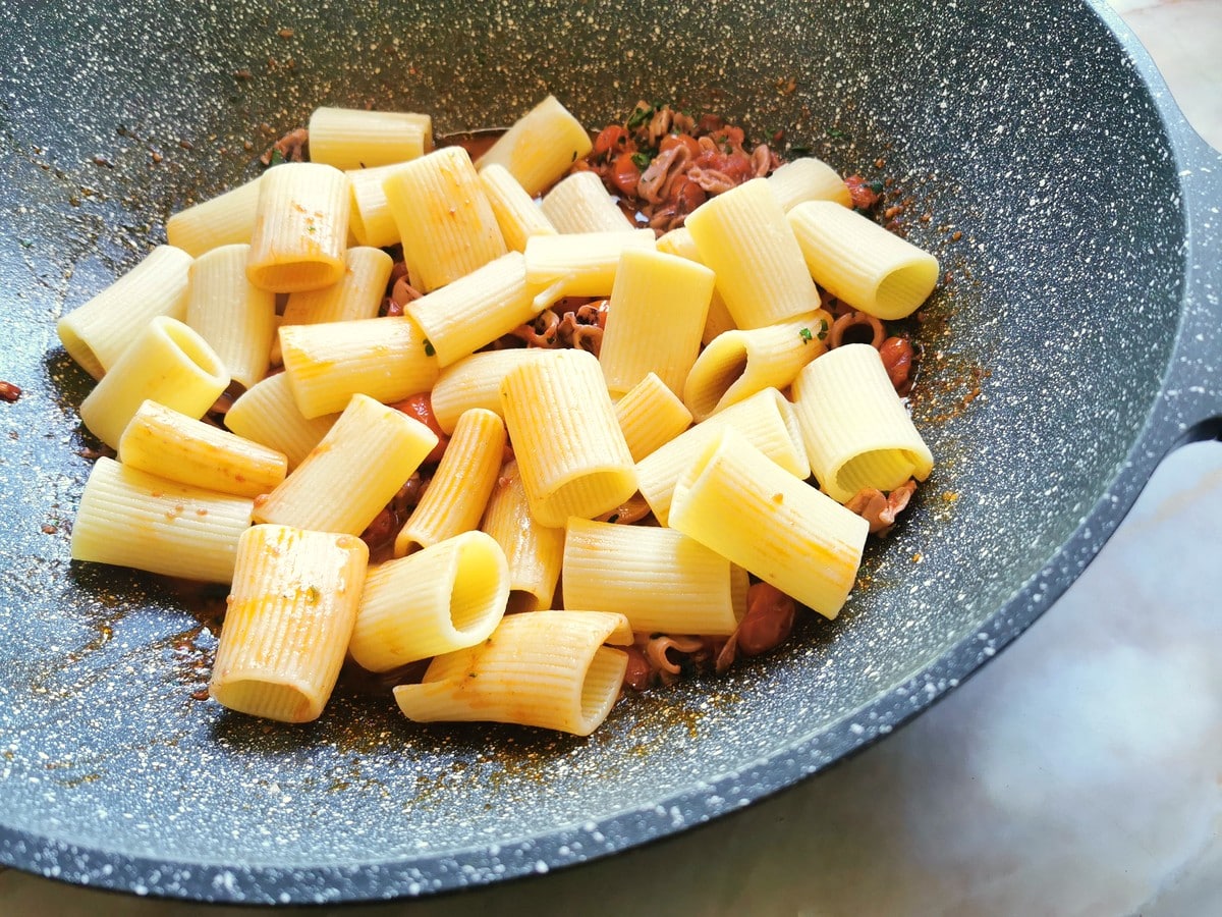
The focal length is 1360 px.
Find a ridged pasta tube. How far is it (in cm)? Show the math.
Position in the image: (526, 675)
Edge pixels: (397, 699), (627, 655)
Span in the image = sqrt((627 - 397)^2 + (699 - 655)^2) = 234 px
Physical span: about 5.2 cm
Depth = focal length * physical span / span in the image = 1360 * 5.2 / 234 = 30.2 cm
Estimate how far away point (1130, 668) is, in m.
0.349
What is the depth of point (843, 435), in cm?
32.6
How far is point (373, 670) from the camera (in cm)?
32.4
